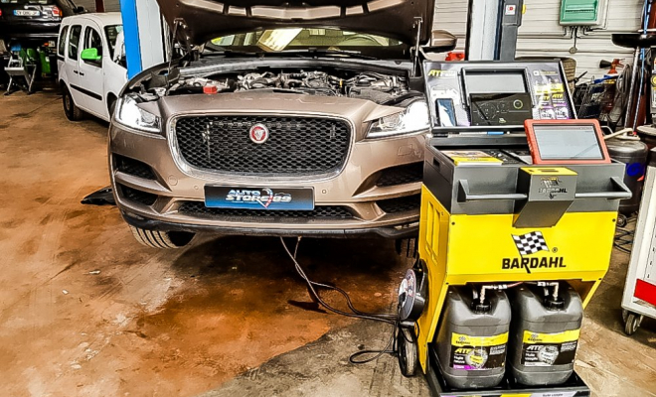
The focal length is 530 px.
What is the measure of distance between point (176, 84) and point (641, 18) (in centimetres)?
583

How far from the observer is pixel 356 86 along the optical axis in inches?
108

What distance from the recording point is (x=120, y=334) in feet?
7.76

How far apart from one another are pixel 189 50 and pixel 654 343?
9.51ft

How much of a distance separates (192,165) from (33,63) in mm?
9800

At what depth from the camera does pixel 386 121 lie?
7.70 ft

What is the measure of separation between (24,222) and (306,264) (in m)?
2.19

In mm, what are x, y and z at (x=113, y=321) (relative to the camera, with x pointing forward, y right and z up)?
(2482, -996, -571)

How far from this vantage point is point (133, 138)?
2410 millimetres

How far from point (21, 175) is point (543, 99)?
185 inches

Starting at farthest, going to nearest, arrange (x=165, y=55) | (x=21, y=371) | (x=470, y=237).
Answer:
(x=165, y=55) > (x=21, y=371) > (x=470, y=237)

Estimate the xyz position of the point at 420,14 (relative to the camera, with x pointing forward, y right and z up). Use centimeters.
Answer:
(289, 50, 100)

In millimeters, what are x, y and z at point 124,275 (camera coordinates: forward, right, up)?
(2955, -1125, -426)

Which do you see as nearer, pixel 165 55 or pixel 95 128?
pixel 165 55

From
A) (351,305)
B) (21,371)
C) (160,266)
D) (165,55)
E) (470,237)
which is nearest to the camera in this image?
(470,237)

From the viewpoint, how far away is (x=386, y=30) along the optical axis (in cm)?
314

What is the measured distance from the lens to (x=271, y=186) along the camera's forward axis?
2.27 m

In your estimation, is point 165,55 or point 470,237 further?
point 165,55

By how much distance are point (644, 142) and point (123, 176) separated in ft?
12.0

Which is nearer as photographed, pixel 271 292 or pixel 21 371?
pixel 21 371

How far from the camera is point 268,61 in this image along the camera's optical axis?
9.96 ft

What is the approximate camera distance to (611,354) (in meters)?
2.23

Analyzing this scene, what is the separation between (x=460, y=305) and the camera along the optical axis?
5.60 feet
